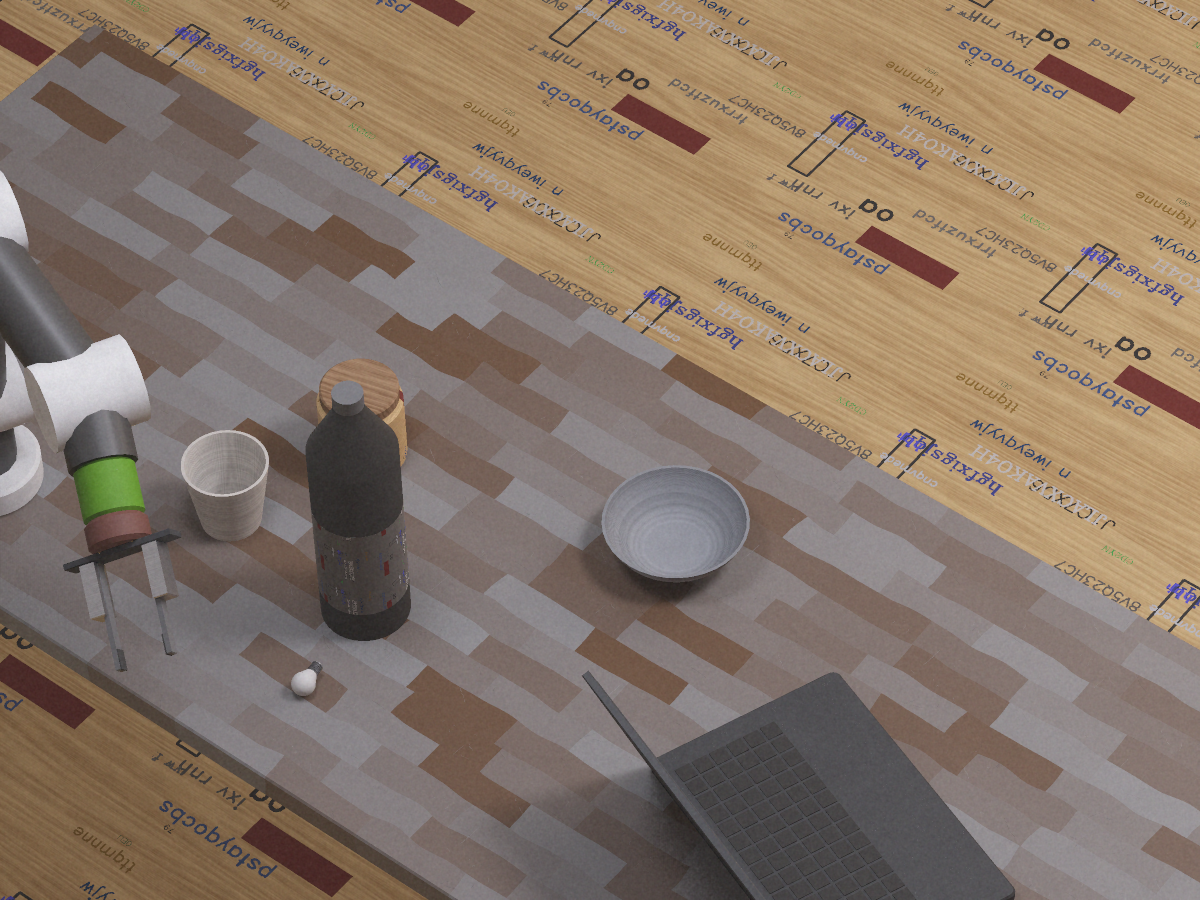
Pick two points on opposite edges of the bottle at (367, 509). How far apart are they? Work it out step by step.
Real size ≈ 8.8 cm
Opposite edges: (311, 515), (403, 506)
Apparent size = √((403 - 311)² + (515 - 506)²) = 92 px
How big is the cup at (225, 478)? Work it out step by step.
Real size ≈ 10.8 cm
Opposite edges: (225, 430), (225, 540)
Apparent size = 540 - 430 = 110 px
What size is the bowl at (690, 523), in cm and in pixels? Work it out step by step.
Real size ≈ 14.4 cm
Opposite edges: (602, 523), (749, 523)
Apparent size = 749 - 602 = 147 px
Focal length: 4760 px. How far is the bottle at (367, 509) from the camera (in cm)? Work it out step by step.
Depth = focal length × real size / apparent size = 4760 × 8.8 / 92 = 455.3 cm
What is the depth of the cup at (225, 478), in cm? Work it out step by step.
Depth = focal length × real size / apparent size = 4760 × 10.8 / 110 = 467.3 cm
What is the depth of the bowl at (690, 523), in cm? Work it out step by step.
Depth = focal length × real size / apparent size = 4760 × 14.4 / 147 = 466.3 cm
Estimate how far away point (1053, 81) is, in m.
6.121
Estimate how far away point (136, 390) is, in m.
4.314
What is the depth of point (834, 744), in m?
4.501
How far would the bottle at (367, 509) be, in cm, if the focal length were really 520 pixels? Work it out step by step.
Depth = focal length × real size / apparent size = 520 × 8.8 / 92 = 49.7 cm
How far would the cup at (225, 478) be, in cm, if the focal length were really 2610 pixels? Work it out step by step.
Depth = focal length × real size / apparent size = 2610 × 10.8 / 110 = 256.3 cm
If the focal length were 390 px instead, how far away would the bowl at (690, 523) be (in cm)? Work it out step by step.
Depth = focal length × real size / apparent size = 390 × 14.4 / 147 = 38.2 cm
